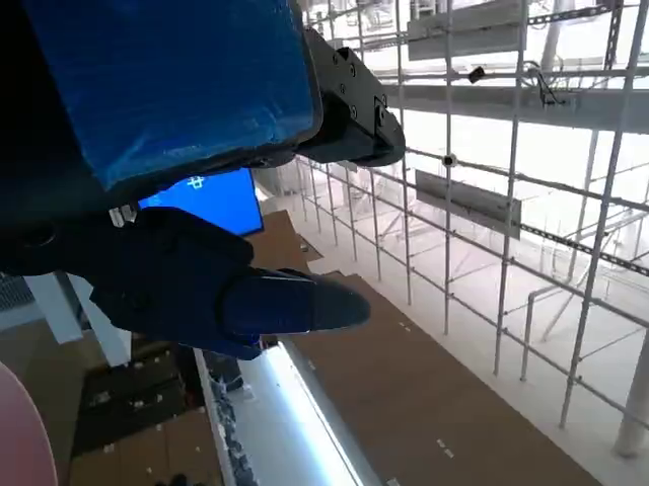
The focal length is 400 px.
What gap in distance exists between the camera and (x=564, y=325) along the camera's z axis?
2.729 metres

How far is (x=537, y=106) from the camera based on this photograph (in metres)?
2.185

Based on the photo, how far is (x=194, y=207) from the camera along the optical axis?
3.502 ft

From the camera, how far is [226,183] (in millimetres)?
1095

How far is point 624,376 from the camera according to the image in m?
2.498

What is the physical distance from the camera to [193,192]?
104.5cm

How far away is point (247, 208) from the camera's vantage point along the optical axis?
3.873ft

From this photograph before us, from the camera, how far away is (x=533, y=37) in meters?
2.277

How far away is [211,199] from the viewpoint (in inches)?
42.85
